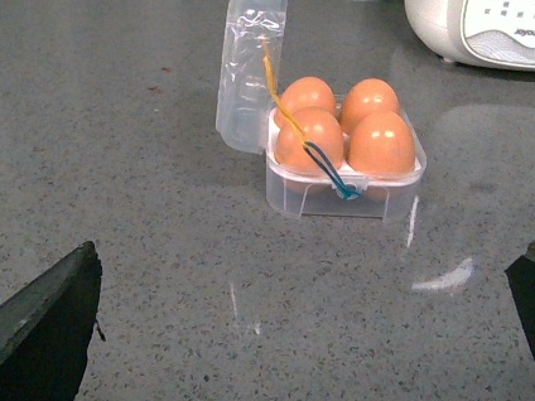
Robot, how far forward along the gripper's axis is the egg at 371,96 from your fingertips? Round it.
0.24 metres

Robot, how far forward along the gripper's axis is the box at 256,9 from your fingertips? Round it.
0.19 metres

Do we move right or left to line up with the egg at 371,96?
right

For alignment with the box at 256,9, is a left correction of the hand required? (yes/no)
yes

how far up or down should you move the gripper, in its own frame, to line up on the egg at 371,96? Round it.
down: 0.07 metres

